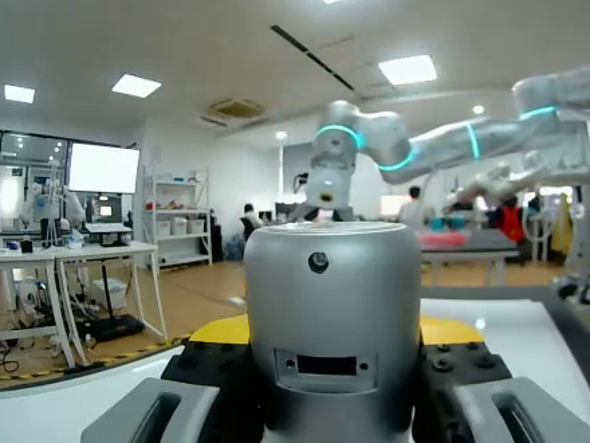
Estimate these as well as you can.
is the surface at 134,226 more distant from the lens than the surface at 428,165
yep

How far from the surface at 134,226 is the surface at 242,195, in m?
2.37

In terms of distance to the camera, which is greater: the surface at 236,363 or the surface at 242,195?
surface at 242,195

dist the surface at 236,363 to the surface at 208,20, in m?
2.74

Estimate, in the real 3D scene, the distance from the surface at 248,345 to the surface at 122,50. In m, please.
3.36

Find out if the surface at 208,20 is farther than 4 m from the camera
nope

